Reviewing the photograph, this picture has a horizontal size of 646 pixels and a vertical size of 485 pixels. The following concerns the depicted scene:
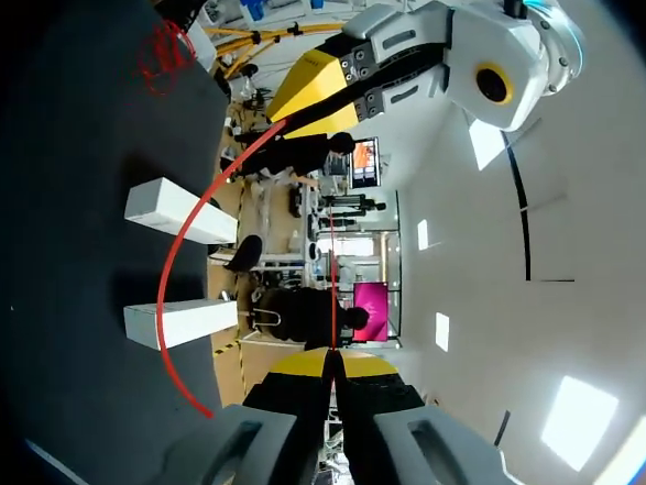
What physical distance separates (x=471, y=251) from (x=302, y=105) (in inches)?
120.56

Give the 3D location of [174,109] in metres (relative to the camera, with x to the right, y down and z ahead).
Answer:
(-0.368, -0.327, 0.412)

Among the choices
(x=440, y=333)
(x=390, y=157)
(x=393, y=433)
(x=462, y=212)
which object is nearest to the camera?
(x=393, y=433)

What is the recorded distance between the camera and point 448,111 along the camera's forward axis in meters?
2.656

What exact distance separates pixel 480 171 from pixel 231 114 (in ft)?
9.076

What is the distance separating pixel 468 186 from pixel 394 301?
159.49 inches

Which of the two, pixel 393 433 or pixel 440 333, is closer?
pixel 393 433

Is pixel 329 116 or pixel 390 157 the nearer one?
pixel 329 116

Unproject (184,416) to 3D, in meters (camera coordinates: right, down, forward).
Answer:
(-0.357, 0.430, 0.379)

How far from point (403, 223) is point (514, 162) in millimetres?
4417

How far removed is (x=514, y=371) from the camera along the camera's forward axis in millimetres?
1296

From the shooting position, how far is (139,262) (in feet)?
1.168

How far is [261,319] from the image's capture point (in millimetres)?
1676

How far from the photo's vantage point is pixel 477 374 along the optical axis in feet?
6.422

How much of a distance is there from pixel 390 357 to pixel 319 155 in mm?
4316

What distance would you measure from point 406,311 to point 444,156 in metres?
3.906

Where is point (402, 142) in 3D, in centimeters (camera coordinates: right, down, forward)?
(140.3, -181.5, 372.9)

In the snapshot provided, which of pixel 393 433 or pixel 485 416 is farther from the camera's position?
pixel 485 416

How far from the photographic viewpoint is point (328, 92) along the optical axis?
0.106 meters

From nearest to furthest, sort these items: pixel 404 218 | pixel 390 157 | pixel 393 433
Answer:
pixel 393 433 < pixel 390 157 < pixel 404 218

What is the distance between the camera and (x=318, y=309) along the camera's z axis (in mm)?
1615

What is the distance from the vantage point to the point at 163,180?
0.312 metres

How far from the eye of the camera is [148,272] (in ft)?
1.245
